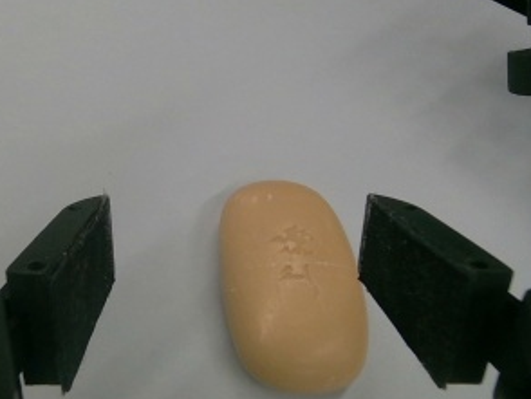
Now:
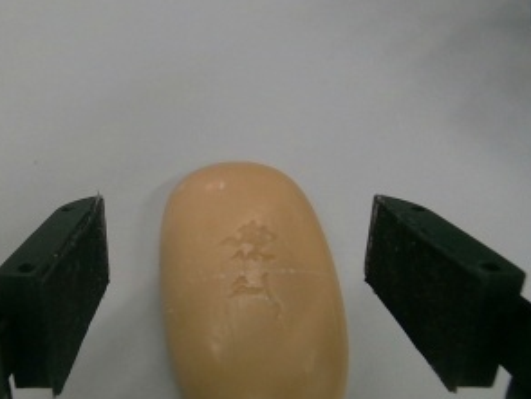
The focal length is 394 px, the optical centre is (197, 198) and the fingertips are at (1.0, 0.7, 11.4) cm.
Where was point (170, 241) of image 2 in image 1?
[230, 237]
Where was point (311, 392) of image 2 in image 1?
[342, 358]
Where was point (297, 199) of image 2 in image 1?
[326, 210]
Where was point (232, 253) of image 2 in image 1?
[280, 248]
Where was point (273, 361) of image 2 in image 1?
[314, 329]
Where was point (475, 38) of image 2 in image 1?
[468, 94]
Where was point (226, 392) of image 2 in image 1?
[279, 351]
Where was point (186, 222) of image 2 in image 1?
[243, 224]
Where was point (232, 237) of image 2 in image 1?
[279, 236]
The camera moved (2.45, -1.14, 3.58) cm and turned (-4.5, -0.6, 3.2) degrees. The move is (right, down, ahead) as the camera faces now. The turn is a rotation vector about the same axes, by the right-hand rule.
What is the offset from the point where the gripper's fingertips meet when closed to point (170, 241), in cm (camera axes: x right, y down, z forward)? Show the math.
Match in image 1: (230, 237)
Lens distortion: small
With the camera's turn undone = (230, 237) rotated by (4.5, 0.6, -3.2) degrees = (235, 204)
Parallax in x = 235 - 170 = 65 px
Pixels from centre = 235 - 197 = 38 px
Depth = (focal length × move right - pixels from centre × move ahead) / parallax = (394 × 2.45 - 38 × 3.58) / 65 = (965.3 - 136.04) / 65 = 829.26 / 65 = 12.8 cm
Right of the camera = (x - centre x) × depth / focal length = (170 - 197) × 12.8 / 394 = -0.9 cm
Down from the camera = (y - centre y) × depth / focal length = (241 - 198) × 12.8 / 394 = 1.4 cm
From the fingertips = (right, down, depth) - fingertips = (-0.9, 1.4, 12.8) - (1.0, 0.7, 11.4) = (-1.9, 0.7, 1.4) cm
Between the fingers? maybe
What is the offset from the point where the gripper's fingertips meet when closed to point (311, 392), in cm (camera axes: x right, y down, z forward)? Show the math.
Match in image 1: (342, 358)
Lens distortion: small
With the camera's turn undone = (342, 358) rotated by (4.5, 0.6, -3.2) degrees = (350, 315)
Parallax in y = 315 - 392 = -77 px
Pixels from centre = 315 - 198 = 117 px
Depth = (focal length × move down - pixels from centre × move ahead) / parallax = (394 × (-1.14) - 117 × 3.58) / (-77) = (-449.16 - 418.86) / (-77) = -868.02 / (-77) = 11.3 cm
Right of the camera = (x - centre x) × depth / focal length = (311 - 197) × 11.3 / 394 = 3.3 cm
Down from the camera = (y - centre y) × depth / focal length = (392 - 198) × 11.3 / 394 = 5.6 cm
From the fingertips = (right, down, depth) - fingertips = (3.3, 5.6, 11.3) - (1.0, 0.7, 11.4) = (2.3, 4.9, -0.1) cm
Between the fingers? no
